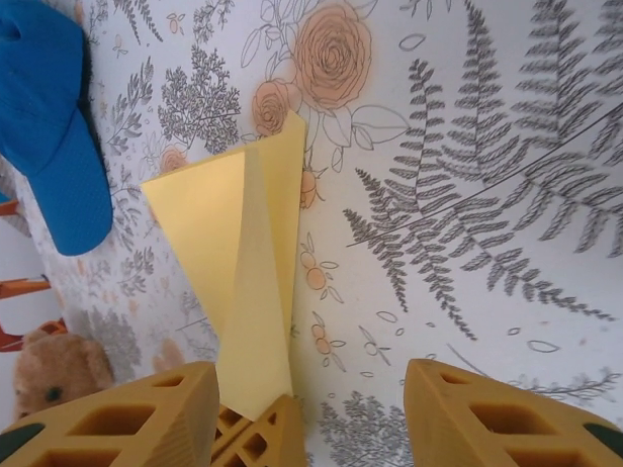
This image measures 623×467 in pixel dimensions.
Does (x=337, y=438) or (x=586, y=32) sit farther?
(x=337, y=438)

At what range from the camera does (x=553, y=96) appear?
0.110 meters

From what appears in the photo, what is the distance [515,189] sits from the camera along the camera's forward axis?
0.123 m

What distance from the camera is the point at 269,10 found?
17.3 centimetres

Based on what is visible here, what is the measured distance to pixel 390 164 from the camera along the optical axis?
0.151m

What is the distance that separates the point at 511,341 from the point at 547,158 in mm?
62

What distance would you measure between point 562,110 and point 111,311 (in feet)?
1.485

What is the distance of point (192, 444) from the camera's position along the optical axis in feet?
0.250

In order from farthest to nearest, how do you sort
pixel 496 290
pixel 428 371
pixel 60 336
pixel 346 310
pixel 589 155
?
pixel 60 336
pixel 346 310
pixel 496 290
pixel 589 155
pixel 428 371

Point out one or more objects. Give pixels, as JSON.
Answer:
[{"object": "paper plane", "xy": [243, 257]}]

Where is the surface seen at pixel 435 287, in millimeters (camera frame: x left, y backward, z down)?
(-47, -151, 21)

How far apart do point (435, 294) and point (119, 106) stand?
26.5cm

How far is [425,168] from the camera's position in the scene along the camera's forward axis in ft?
0.466

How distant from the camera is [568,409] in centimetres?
6.8

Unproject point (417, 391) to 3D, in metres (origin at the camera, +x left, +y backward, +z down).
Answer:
(-0.023, -0.085, 0.034)

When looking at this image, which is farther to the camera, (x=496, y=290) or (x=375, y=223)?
(x=375, y=223)

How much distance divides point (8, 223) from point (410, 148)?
2.481 ft

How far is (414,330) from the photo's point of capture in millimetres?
163
